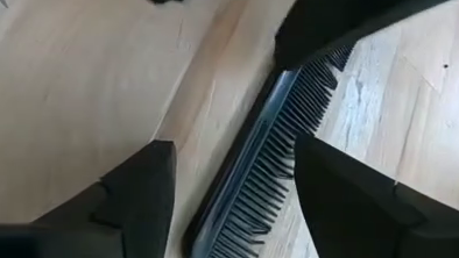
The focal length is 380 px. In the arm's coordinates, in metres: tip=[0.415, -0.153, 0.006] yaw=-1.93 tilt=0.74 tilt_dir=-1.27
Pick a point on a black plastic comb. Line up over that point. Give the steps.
Black plastic comb: pixel (246, 195)
Where the gripper would land: (213, 145)
Gap right in the picture ≈ 0.013 m
Gap up in the picture ≈ -0.017 m
Picture right, in the arm's axes = (cos(yaw), sin(yaw)) = (cos(-1.93), sin(-1.93)) = (-0.352, -0.936)
Picture up, in the arm's axes = (-sin(yaw), cos(yaw)) = (0.936, -0.352)
Move = gap right · picture right + gap up · picture up = 0.013 · (-0.352, -0.936) + (-0.017) · (0.936, -0.352) = (-0.020, -0.006) m
New position = tip + move = (0.415, -0.153) + (-0.020, -0.006) = (0.395, -0.159) m
Length of the move = √((-0.020)² + (-0.006)²) = 0.021 m
Lined up before the move (within 0.02 m)? 0.021 ≥ 0.02, so no
